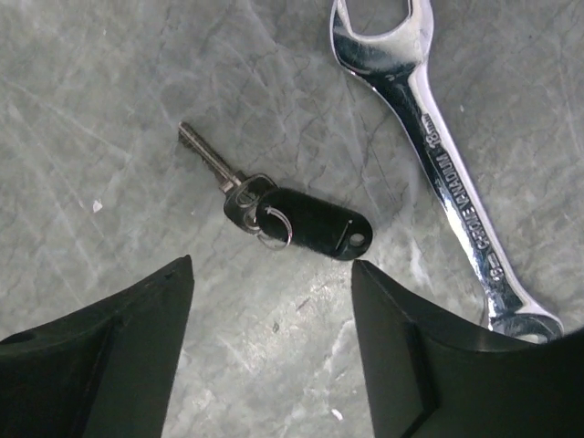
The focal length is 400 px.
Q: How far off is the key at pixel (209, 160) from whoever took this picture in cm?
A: 15.5
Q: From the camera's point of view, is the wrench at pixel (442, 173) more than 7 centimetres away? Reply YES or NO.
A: YES
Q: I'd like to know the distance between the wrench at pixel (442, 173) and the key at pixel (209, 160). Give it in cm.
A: 8.9
